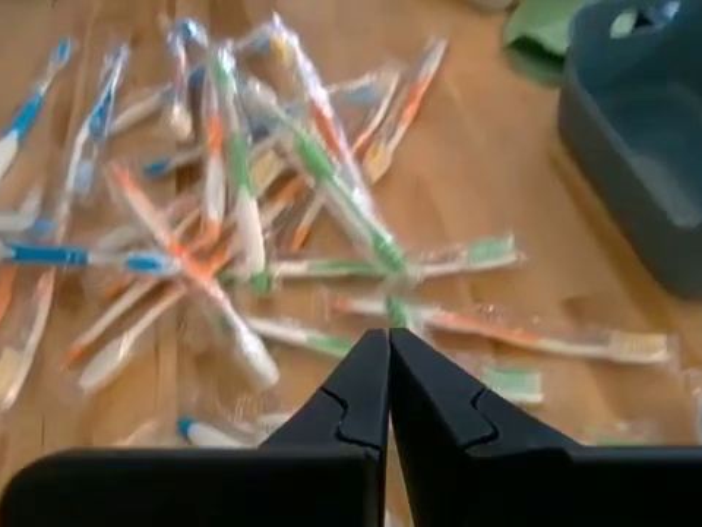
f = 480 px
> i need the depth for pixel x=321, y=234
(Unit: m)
Roughly 0.308 m from the viewpoint.
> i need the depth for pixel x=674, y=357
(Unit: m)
Roughly 0.258 m from the viewpoint.
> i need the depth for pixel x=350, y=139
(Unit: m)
Roughly 0.347 m from the viewpoint.
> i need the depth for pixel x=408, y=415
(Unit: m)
Roughly 0.082 m from the viewpoint.
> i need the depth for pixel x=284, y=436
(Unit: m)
Roughly 0.060 m from the viewpoint.
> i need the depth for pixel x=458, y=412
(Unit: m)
Roughly 0.066 m from the viewpoint.
